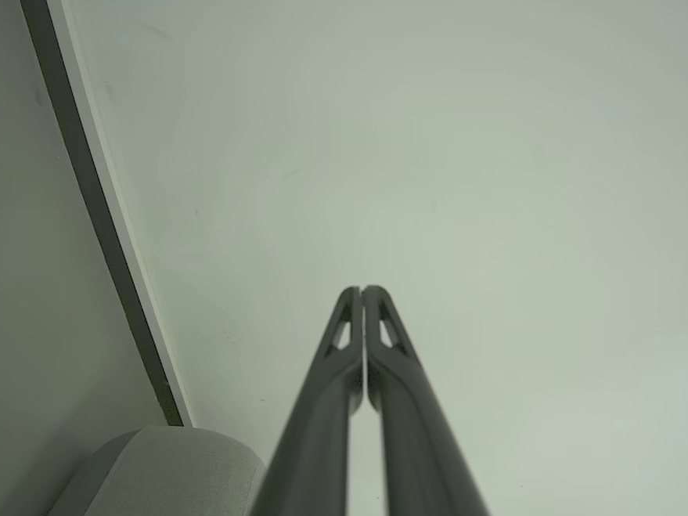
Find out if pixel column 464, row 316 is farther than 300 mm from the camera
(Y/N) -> Y
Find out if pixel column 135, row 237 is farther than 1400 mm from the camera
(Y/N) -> N
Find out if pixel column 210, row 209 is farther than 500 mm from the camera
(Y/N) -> Y
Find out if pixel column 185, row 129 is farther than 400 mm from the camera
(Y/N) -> Y
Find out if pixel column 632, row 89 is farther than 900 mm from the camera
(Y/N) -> N
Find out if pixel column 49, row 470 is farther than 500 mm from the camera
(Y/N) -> Y
